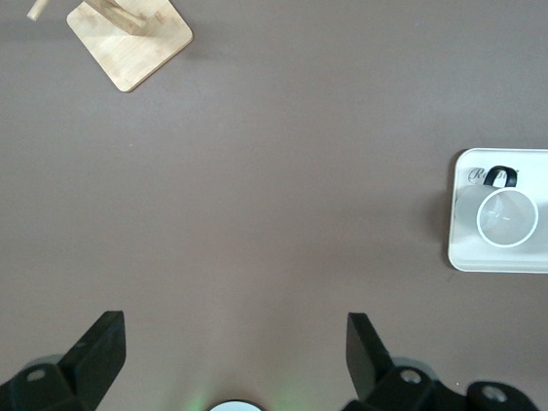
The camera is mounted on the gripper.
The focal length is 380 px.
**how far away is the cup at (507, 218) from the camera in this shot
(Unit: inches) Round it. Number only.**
26

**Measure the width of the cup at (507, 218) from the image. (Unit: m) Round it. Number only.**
0.09

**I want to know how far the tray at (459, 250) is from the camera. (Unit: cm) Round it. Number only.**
68

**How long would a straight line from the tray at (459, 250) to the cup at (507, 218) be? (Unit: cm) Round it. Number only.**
10

